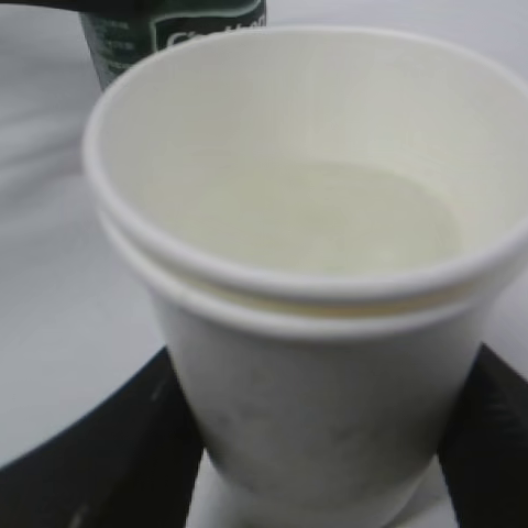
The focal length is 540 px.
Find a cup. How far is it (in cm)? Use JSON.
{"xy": [321, 376], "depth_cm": 7.2}
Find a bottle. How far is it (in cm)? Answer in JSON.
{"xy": [205, 19], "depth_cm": 20.6}
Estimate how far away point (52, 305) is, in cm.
18.0
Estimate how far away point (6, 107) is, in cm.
28.4
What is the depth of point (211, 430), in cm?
9.9
